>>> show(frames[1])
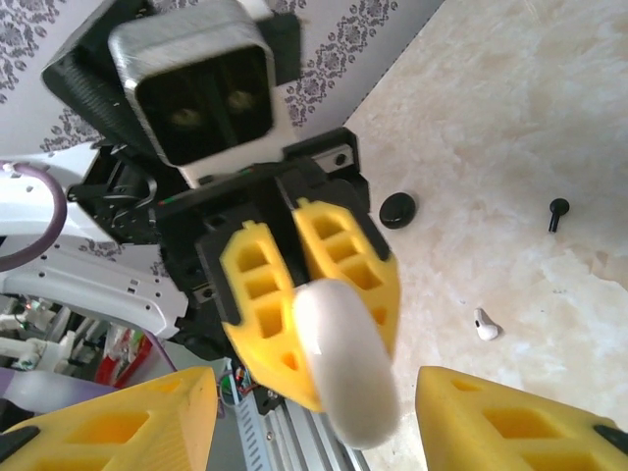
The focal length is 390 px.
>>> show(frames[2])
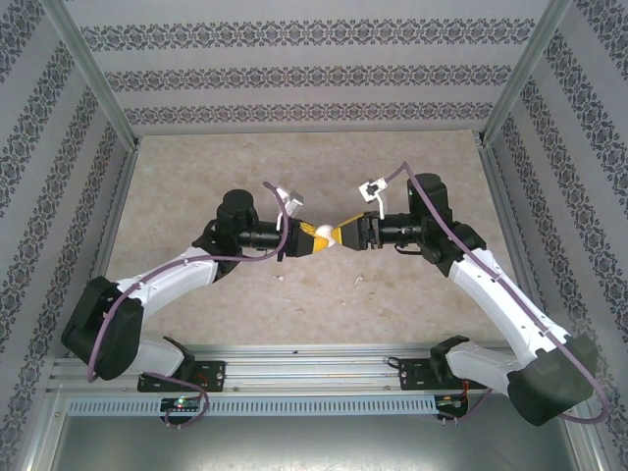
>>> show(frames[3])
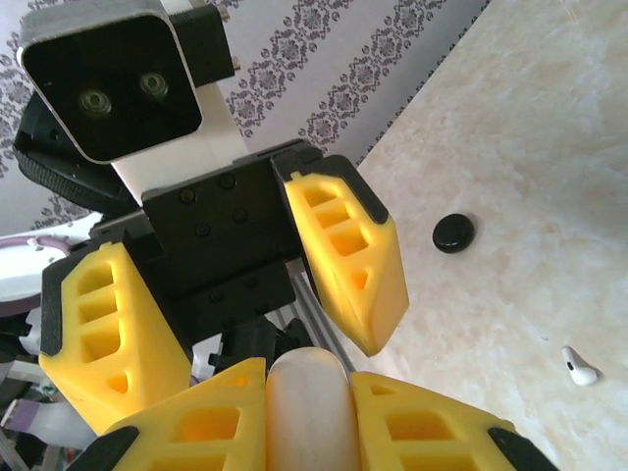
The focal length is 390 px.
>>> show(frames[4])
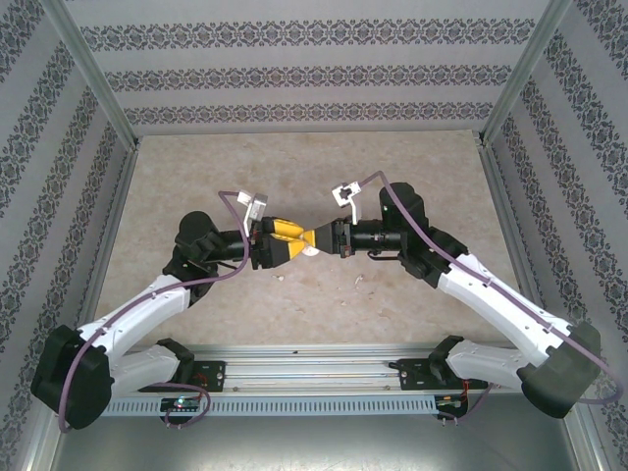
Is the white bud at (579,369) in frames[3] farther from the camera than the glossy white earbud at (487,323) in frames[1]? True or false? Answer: false
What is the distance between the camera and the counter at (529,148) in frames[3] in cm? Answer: 44.2 cm
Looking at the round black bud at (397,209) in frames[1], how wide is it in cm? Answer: 4.8 cm
